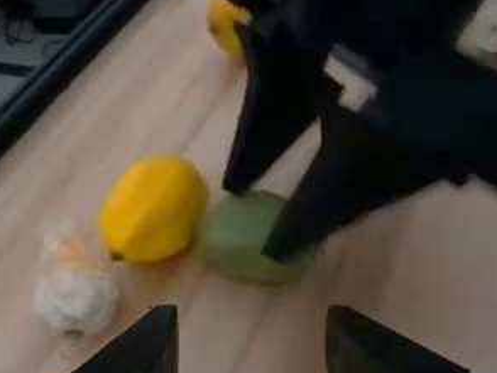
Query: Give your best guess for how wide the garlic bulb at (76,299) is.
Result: It's about 3.8 centimeters across.
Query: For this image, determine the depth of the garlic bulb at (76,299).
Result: Maybe 25.4 centimeters.
